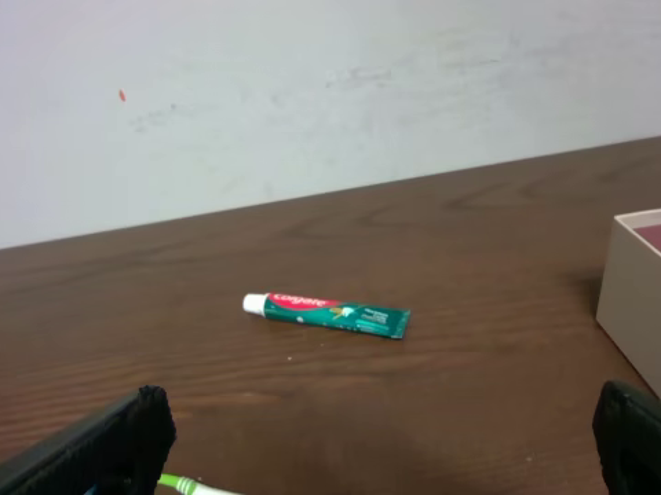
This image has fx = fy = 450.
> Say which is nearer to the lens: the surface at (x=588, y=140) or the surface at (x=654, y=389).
The surface at (x=654, y=389).
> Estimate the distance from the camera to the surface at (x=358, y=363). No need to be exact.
13 inches.
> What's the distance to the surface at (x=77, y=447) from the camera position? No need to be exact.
3 inches.
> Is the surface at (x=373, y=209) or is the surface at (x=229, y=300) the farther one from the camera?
The surface at (x=373, y=209).
